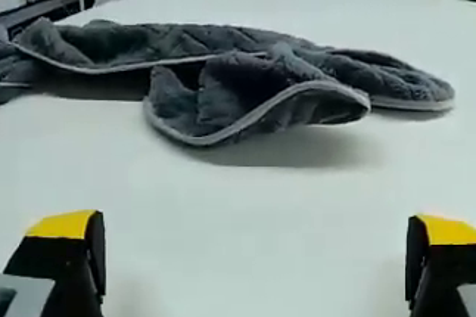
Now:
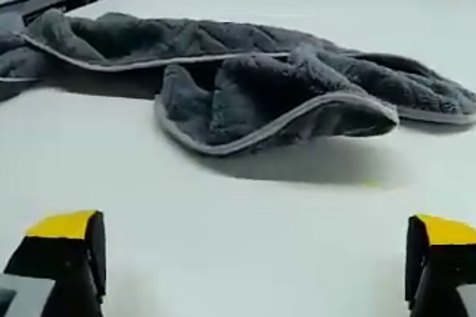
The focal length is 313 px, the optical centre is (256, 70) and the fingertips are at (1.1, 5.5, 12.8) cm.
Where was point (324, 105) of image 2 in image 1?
[300, 93]
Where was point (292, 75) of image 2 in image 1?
[270, 70]
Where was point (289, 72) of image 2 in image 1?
[267, 67]
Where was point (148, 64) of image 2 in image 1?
[134, 66]
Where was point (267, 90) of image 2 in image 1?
[247, 85]
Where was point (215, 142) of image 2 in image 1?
[201, 133]
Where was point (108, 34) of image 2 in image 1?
[96, 39]
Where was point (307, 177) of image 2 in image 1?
[288, 163]
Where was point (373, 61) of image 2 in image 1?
[347, 56]
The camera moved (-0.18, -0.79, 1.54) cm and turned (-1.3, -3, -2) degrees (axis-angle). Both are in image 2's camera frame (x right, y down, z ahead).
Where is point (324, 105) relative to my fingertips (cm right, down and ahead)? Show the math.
In image 1: (300, 93)
Lens distortion: small
Without the rotation = (300, 93) rotated by (1.3, 3, 2) degrees = (316, 88)
Shift in y = 88 − 105 = -17 px
Pixels from centre = 88 − 70 = 18 px
Depth = (focal length × move down − pixels from centre × move ahead) ÷ shift = (313 × (-0.79) − 18 × 1.54) ÷ (-17) = (-247.27 − 27.72) ÷ (-17) = -274.99 ÷ (-17) = 16.2 cm
Right of the camera = (x − centre x) × depth ÷ focal length = (324 − 256) × 16.2 ÷ 313 = 3.5 cm
Down from the camera = (y − centre y) × depth ÷ focal length = (105 − 70) × 16.2 ÷ 313 = 1.8 cm
From the fingertips = (right, down, depth) − fingertips = (3.5, 1.8, 16.2) − (1.1, 5.5, 12.8) = (2.4, -3.7, 3.4) cm
Would the fingertips close on that exact spot? no
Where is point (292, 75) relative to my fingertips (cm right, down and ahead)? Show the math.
In image 1: (270, 70)
Lens distortion: too large to triangulate
Depth ≈ 19.9 cm
Right of the camera = (x − centre x) × depth ÷ focal length = (292 − 256) × 19.9 ÷ 313 = 2.3 cm
Down from the camera = (y − centre y) × depth ÷ focal length = (75 − 70) × 19.9 ÷ 313 = 0.3 cm
From the fingertips = (right, down, depth) − fingertips = (2.3, 0.3, 19.9) − (1.1, 5.5, 12.8) = (1.2, -5.2, 7.1) cm
Would the fingertips close on that exact spot? no
